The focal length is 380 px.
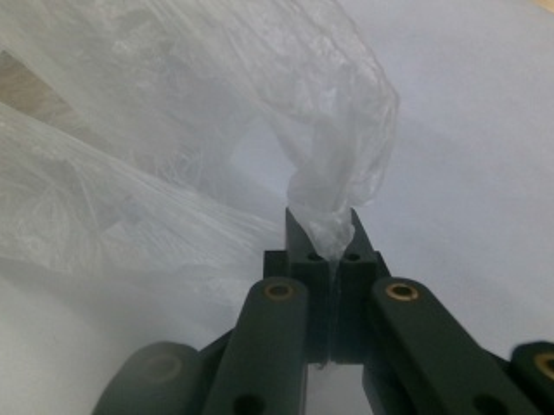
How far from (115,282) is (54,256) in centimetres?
2.6

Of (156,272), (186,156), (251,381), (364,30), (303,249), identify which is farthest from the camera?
(364,30)

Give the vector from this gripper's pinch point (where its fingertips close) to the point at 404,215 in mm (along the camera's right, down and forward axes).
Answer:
(43, -3, 47)

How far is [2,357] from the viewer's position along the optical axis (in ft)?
0.414

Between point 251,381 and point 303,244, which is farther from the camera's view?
point 303,244

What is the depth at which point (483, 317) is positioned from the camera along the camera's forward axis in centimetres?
14.2

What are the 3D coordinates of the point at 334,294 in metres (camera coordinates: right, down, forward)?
(0.013, 0.019, 0.081)

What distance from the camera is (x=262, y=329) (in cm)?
6.1

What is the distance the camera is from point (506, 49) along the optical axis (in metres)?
0.201

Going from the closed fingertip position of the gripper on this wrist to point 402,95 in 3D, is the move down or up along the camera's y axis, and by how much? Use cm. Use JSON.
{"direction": "up", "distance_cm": 6.2}

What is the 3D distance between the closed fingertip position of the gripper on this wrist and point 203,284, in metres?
0.048

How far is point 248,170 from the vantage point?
168mm

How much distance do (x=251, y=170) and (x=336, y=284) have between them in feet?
0.315

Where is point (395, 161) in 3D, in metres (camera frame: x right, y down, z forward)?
(0.054, -0.021, 0.169)

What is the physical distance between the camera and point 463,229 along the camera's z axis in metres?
0.157

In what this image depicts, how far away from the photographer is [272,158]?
16.9cm

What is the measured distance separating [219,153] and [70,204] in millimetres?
64

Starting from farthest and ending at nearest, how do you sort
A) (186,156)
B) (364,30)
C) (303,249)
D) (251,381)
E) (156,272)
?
(364,30) → (186,156) → (156,272) → (303,249) → (251,381)

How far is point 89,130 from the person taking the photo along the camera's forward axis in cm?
17.1

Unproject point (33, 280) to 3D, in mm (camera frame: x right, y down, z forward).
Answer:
(-84, 25, 130)

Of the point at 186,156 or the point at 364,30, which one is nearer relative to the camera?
the point at 186,156

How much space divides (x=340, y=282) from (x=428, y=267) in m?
0.086

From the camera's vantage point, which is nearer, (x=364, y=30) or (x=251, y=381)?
(x=251, y=381)

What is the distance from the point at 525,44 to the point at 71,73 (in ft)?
0.772

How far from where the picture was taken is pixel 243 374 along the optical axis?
5.2 centimetres

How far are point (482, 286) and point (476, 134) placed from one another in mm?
74

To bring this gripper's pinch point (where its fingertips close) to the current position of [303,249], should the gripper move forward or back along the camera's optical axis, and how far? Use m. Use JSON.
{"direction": "back", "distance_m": 0.026}
